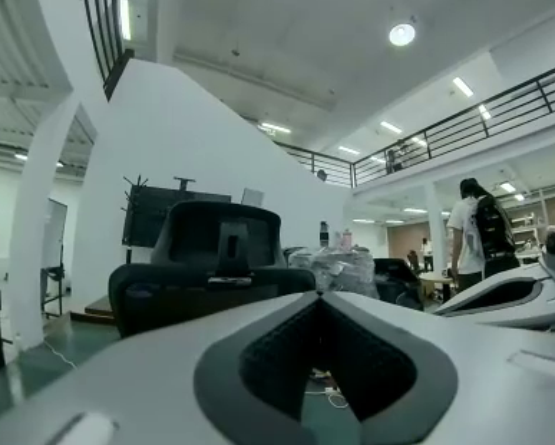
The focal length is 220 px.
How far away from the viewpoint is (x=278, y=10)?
3.591 meters

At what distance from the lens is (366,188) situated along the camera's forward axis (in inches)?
219.05

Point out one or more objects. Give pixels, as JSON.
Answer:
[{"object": "chair", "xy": [205, 264]}]

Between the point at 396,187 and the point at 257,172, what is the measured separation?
11.629 feet

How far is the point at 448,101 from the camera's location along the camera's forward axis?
195.06 inches

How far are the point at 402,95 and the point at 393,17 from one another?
2246 millimetres

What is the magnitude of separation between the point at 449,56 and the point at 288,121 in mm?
5942

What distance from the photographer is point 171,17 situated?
3377mm

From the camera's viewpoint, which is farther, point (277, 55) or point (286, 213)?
point (277, 55)

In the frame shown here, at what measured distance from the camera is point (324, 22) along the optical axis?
3.706 metres

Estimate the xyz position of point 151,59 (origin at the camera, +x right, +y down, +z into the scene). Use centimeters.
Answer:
(-306.7, -351.3, 387.6)

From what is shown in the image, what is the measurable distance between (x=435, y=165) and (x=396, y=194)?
1493 millimetres

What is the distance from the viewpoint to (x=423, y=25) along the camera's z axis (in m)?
3.000

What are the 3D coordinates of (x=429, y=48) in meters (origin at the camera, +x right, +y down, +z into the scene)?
(3.611, -4.242, 3.383)

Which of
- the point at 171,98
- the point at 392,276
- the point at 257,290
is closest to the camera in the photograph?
the point at 257,290

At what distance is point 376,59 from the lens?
4463mm

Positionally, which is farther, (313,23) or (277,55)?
(277,55)

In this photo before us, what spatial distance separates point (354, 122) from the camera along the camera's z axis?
677.2 centimetres
